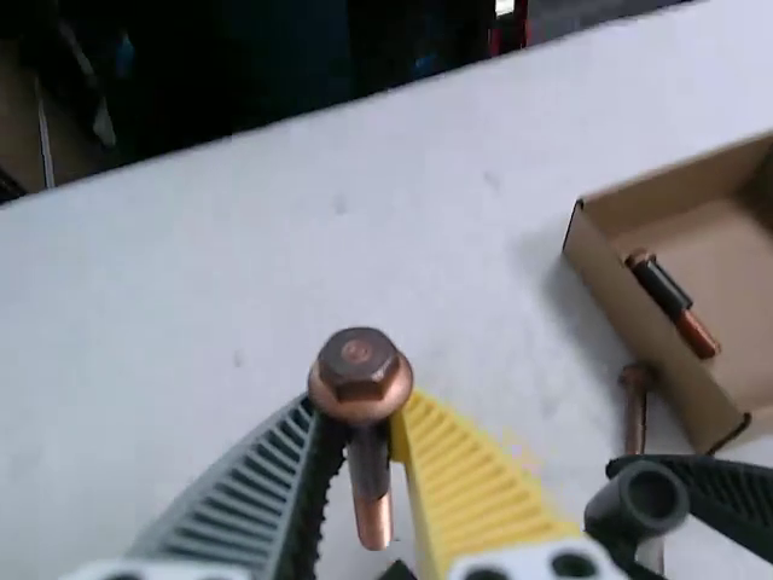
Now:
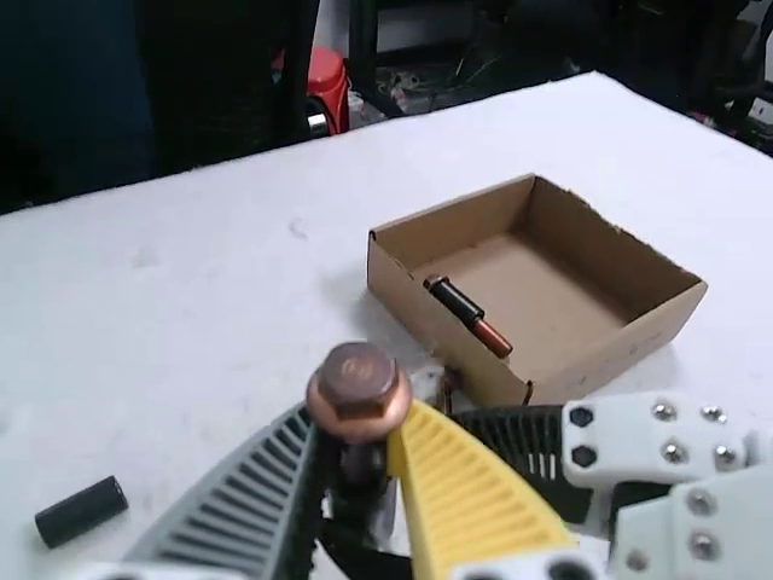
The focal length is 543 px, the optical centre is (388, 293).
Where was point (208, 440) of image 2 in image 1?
hidden
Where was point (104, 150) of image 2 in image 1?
[302, 66]
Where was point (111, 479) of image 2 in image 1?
hidden
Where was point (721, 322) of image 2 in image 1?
out of view
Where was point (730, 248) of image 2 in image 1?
out of view
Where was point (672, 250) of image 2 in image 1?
out of view
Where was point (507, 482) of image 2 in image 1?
on the gripper
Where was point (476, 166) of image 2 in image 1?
[701, 105]
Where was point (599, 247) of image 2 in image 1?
out of view
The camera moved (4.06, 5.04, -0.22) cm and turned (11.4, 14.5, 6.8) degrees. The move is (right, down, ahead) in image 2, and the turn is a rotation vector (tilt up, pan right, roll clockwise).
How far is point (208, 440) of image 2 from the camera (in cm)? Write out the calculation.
Match in image 1: hidden, so can't triangulate
Estimated depth ≈ 32.1 cm
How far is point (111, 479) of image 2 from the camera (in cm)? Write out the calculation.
Match in image 1: hidden, so can't triangulate
Estimated depth ≈ 29.4 cm
